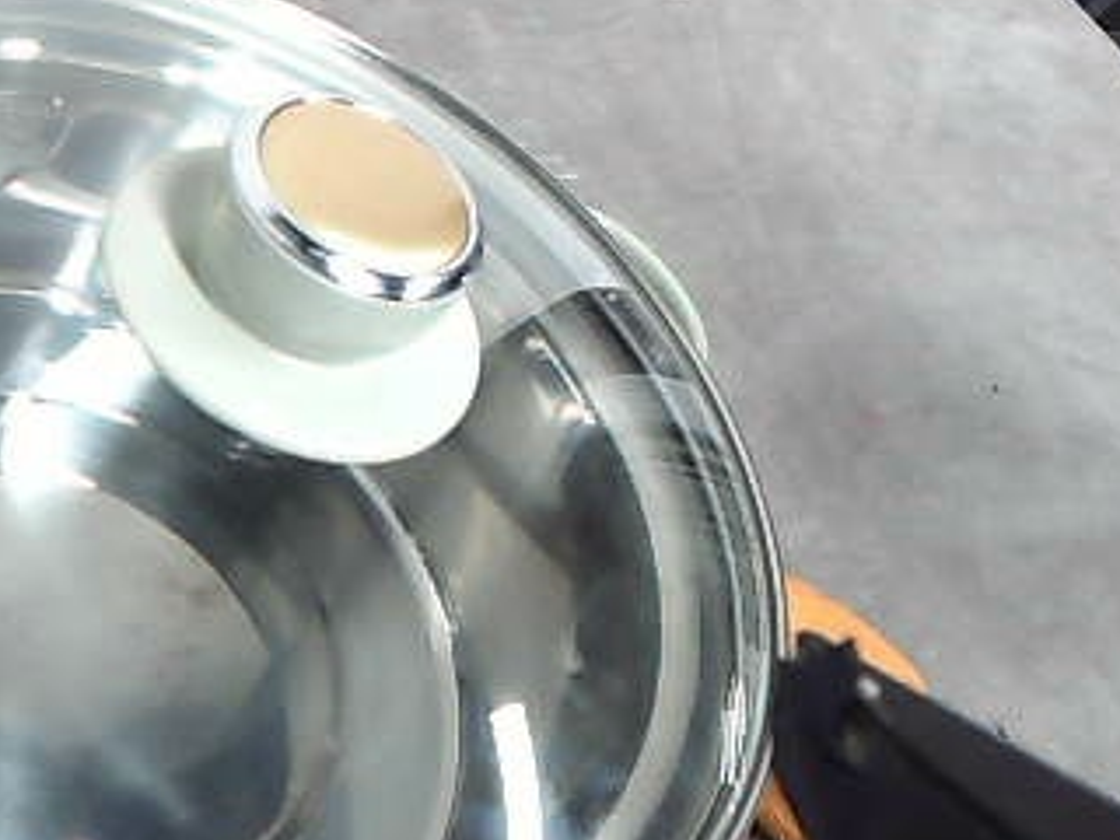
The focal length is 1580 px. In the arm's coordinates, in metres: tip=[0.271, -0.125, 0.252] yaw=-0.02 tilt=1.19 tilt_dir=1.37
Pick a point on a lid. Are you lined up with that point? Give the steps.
Lid: at (134, 477)
Spot straight below the gripper: below the image
Error right in the image ≈ 0.021 m
Error up in the image ≈ 0.179 m
Image right, in the arm's axes = (cos(yaw), sin(yaw)) = (cos(-0.02), sin(-0.02)) = (1.000, -0.020)
Image up, in the arm's axes = (-sin(yaw), cos(yaw)) = (0.020, 1.000)
Move = error right * image right + error up * image up = 0.021 * (1.000, -0.020) + 0.179 * (0.020, 1.000) = (0.025, 0.179) m
Goal = tip + move = (0.271, -0.125) + (0.025, 0.179) = (0.296, 0.054) m
Length of the move = sqrt(0.025^2 + 0.179^2) = 0.181 m
Lined up (within 0.02 m)? 0.181 >= 0.02, so no
